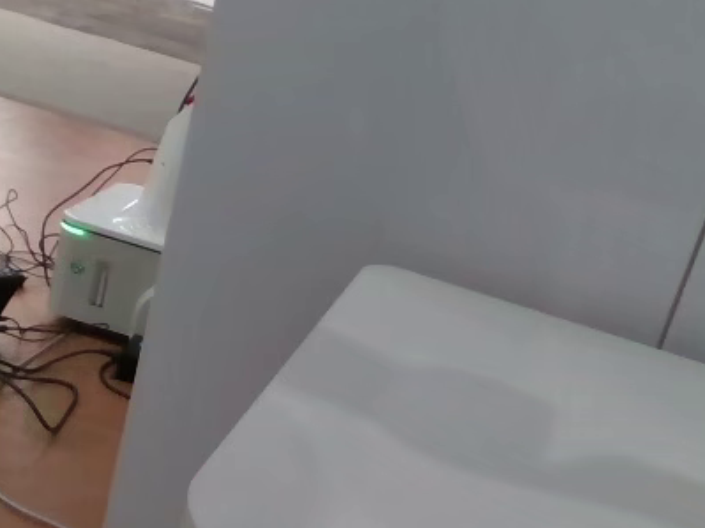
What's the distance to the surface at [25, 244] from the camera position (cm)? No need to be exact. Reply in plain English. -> It's 268 cm away.
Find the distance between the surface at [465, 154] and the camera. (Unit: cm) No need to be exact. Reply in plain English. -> Roughly 77 cm.
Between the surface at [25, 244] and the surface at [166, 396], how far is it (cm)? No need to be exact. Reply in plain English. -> Approximately 191 cm.
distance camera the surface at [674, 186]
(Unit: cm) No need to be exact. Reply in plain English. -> Approximately 75 cm.
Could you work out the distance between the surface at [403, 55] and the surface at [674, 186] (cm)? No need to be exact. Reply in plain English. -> I get 21 cm.
